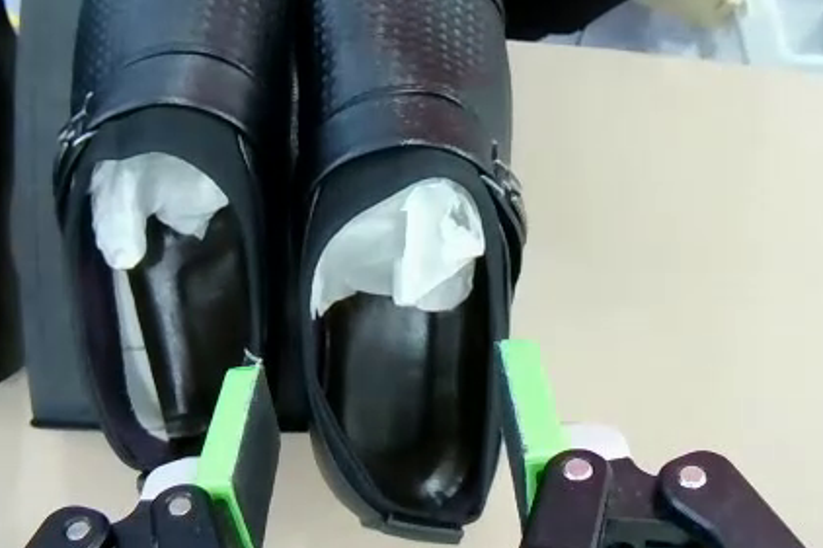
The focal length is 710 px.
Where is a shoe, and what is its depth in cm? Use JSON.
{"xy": [176, 135], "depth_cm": 20.0}
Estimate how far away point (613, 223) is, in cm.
39.6
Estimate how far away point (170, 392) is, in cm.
25.0
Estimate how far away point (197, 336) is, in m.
0.255
